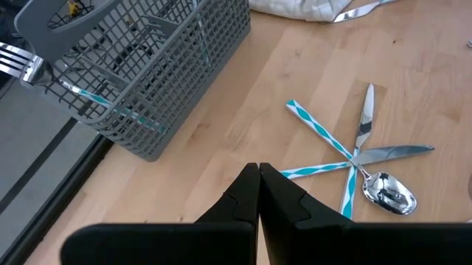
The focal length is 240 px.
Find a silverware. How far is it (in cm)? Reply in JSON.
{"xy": [364, 129], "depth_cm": 32.4}
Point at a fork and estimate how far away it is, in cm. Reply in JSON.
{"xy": [22, 65], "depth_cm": 23.6}
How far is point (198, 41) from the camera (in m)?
0.321
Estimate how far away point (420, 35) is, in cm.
38.0
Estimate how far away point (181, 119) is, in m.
0.368
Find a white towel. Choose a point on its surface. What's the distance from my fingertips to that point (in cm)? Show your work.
Where the fingertips would meet: pixel (260, 176), depth ≈ 11.0 cm
White towel: pixel (312, 10), depth ≈ 41.1 cm
Forward = object depth - fingertip depth = 41.1 - 11.0 = 30.1 cm
Right of the fingertips ≈ 11.9 cm
Down from the fingertips ≈ -23.5 cm
Total distance = √(forward² + right² + down²) = √(30.1² + 11.9² + (-23.5)²) = 40.0 cm
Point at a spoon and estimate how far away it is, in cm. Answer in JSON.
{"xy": [386, 191], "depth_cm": 27.6}
